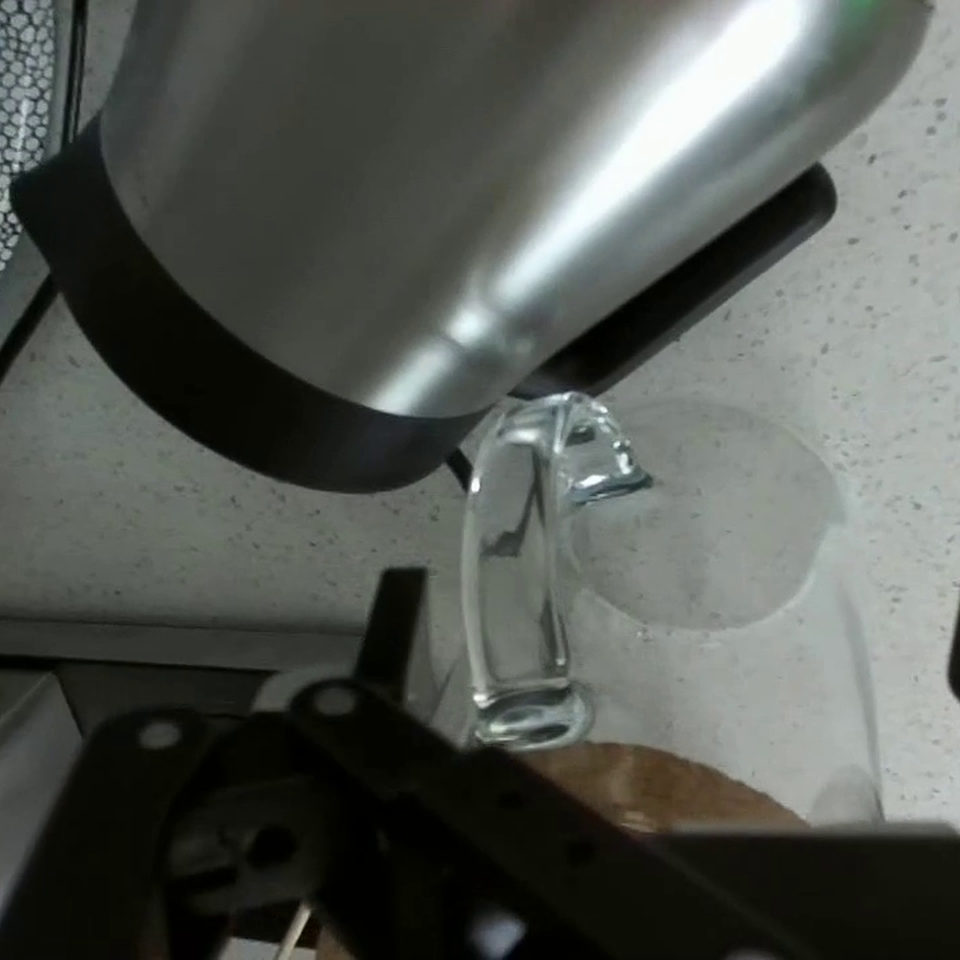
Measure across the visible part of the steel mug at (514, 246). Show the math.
True size ≈ 20.5 cm
Opposite edges: (38, 246), (796, 246)
Apparent size = 796 - 38 = 758 px
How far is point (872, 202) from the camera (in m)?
0.296
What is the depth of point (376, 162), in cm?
19.4
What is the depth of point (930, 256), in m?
0.298
